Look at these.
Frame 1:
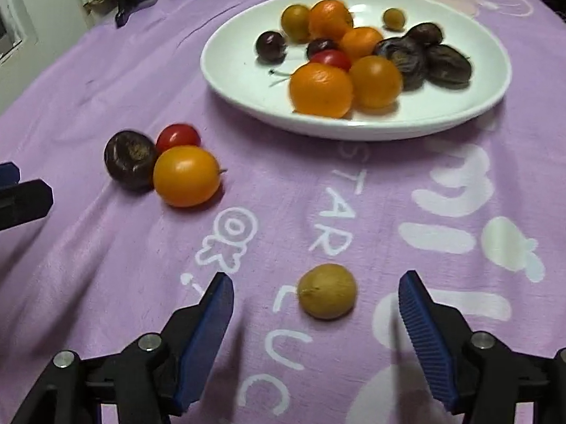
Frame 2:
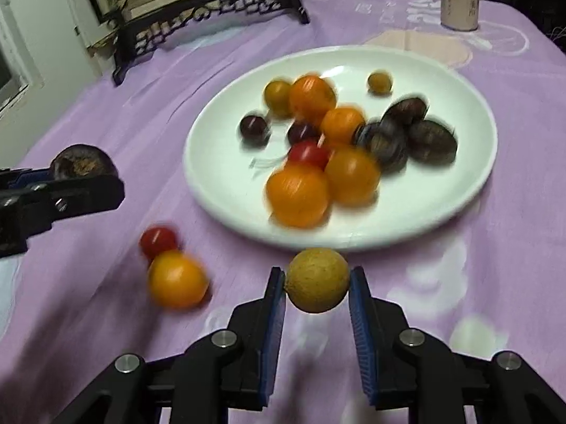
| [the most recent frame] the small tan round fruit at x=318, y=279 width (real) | 23 millimetres |
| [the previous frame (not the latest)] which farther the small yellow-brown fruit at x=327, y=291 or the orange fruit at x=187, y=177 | The orange fruit |
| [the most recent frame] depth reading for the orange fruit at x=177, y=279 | 176 millimetres |
